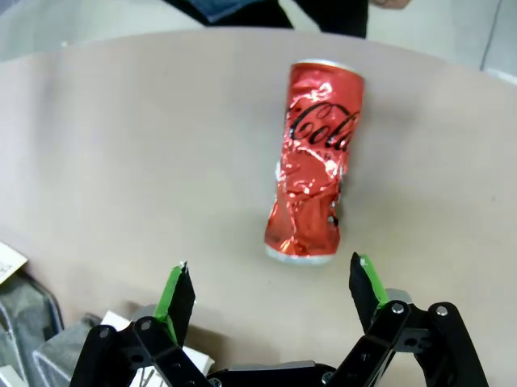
> Give the depth of the red can relative to the camera.
A: 10 inches B: 4 inches C: 6 inches
C
> is the red can thinner than 0.9 inches across
A: No B: Yes
A
